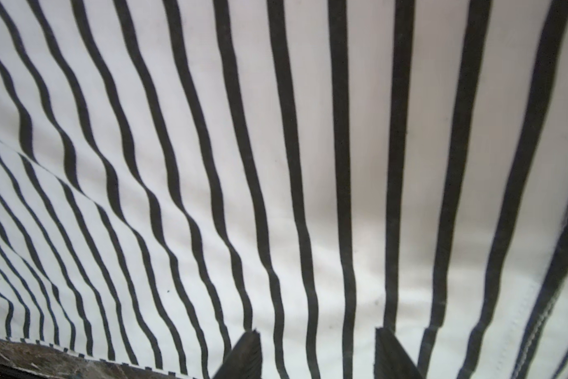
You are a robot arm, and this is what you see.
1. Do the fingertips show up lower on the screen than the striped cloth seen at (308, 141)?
Yes.
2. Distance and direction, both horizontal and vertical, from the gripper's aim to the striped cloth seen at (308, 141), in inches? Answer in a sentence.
Shift it 0.2in to the left and 2.2in up.
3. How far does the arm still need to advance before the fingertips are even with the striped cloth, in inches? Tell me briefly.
1.3in forward.
